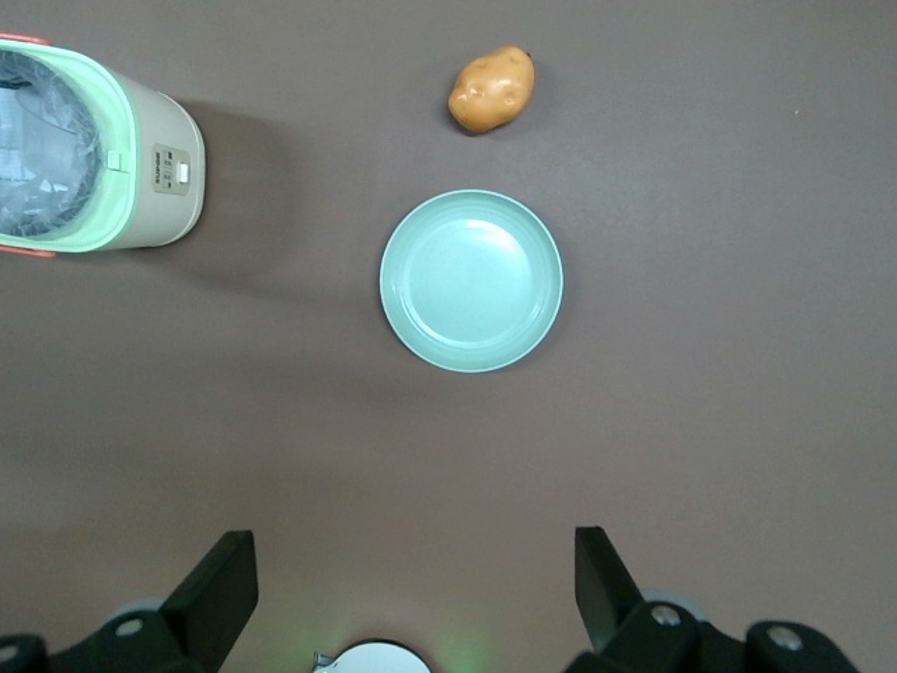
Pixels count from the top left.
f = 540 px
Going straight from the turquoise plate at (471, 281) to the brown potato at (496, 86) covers 0.198 metres.
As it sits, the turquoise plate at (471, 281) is 0.020 metres tall.
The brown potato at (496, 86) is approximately 0.089 metres in width.
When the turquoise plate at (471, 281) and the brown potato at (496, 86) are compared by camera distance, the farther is the turquoise plate.
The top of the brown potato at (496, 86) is 0.056 metres above the tabletop.
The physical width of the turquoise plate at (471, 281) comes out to 0.197 metres.
